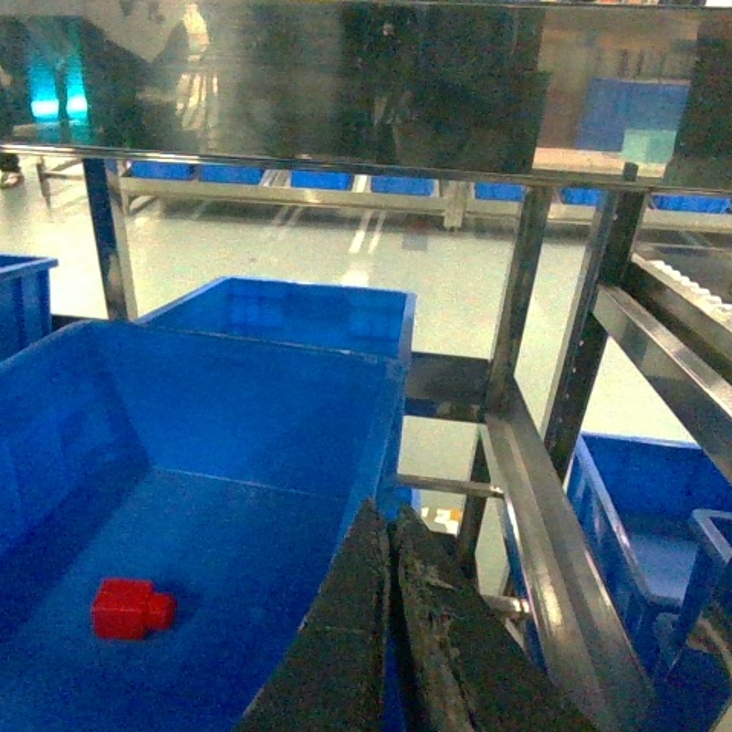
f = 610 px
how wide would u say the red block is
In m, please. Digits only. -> 0.060
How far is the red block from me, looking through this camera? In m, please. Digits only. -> 0.452
